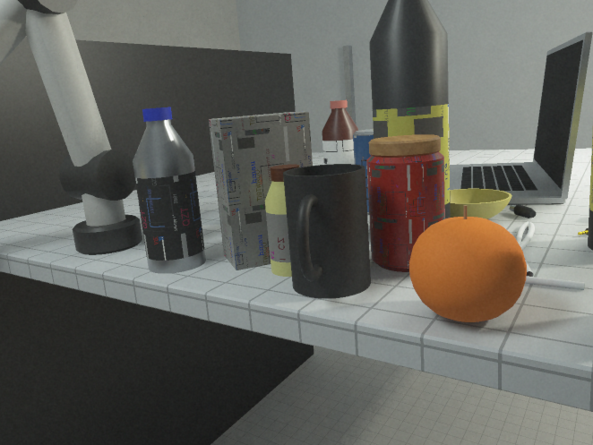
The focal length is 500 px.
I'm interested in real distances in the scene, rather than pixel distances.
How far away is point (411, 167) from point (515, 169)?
22.90 inches

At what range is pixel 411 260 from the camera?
14.84 inches

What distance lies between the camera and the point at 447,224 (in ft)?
1.195

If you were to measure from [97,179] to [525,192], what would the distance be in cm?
60.6

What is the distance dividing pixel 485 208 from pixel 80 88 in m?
0.518

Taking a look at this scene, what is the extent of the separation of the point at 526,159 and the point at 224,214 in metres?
0.865

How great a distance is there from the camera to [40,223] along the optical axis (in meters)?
0.866

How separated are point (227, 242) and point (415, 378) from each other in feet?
4.424

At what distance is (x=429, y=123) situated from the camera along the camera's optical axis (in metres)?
0.550

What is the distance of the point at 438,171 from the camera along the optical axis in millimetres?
467

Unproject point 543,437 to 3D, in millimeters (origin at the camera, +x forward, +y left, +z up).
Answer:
(1378, -674, -587)

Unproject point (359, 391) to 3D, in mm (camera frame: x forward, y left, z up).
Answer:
(1653, -208, -557)

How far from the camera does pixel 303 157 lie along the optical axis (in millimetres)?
532

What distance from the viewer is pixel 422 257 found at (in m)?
0.360

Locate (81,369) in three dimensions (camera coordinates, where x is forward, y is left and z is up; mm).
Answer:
(1079, 466, -318)

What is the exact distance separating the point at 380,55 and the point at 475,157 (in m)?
0.794

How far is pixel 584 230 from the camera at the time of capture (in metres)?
0.576

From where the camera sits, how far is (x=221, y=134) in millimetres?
498
